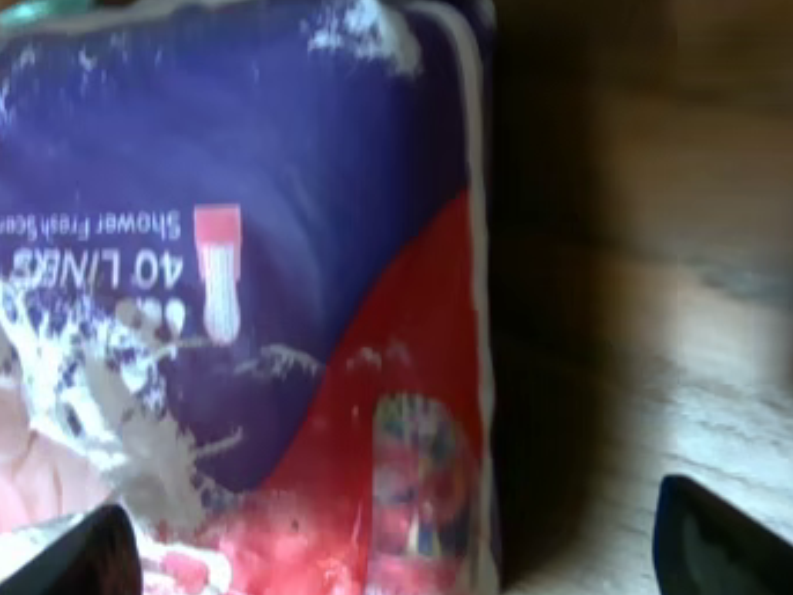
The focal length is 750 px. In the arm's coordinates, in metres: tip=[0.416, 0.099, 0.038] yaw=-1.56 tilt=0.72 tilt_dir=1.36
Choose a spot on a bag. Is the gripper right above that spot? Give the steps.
Bag: at (132, 209)
Going straight down, the gripper lands at: (382, 548)
Error right in the image ≈ -0.034 m
Error up in the image ≈ 0.041 m
Image right, in the arm's axes = (cos(yaw), sin(yaw)) = (cos(-1.56), sin(-1.56)) = (0.011, -1.000)
Image up, in the arm's axes = (-sin(yaw), cos(yaw)) = (1.000, 0.011)
Move = error right × image right + error up × image up = -0.034 × (0.011, -1.000) + 0.041 × (1.000, 0.011) = (0.041, 0.034) m
Target = tip + move = (0.416, 0.099) + (0.041, 0.034) = (0.457, 0.133) m
Distance to move = √(0.041² + 0.034²) = 0.053 m
Lined up (within 0.02 m)? 0.053 ≥ 0.02, so no
